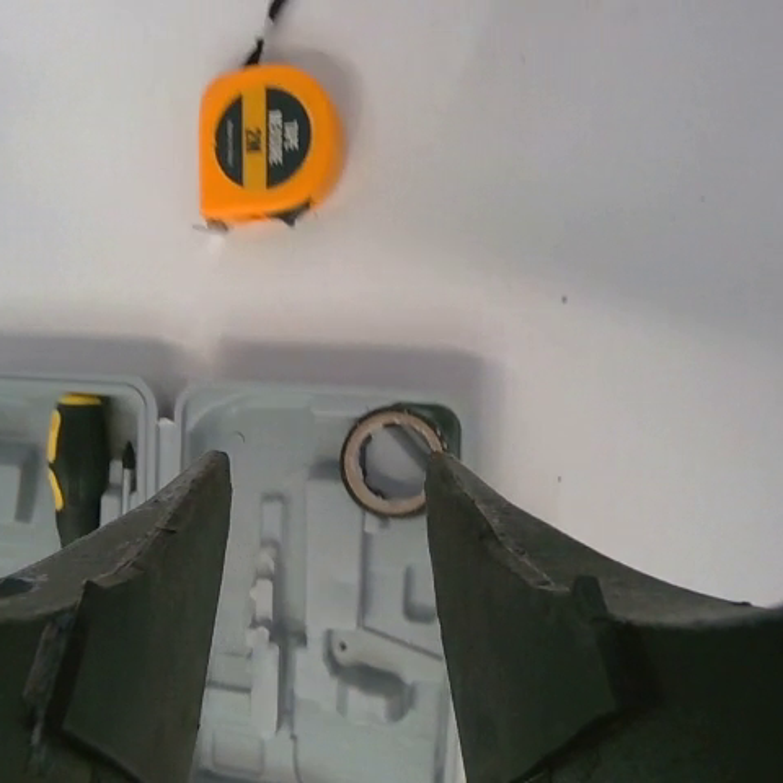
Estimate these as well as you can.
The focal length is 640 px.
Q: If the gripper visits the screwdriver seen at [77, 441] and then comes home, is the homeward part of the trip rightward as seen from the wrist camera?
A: yes
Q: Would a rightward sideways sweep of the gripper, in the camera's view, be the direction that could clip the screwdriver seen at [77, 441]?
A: no
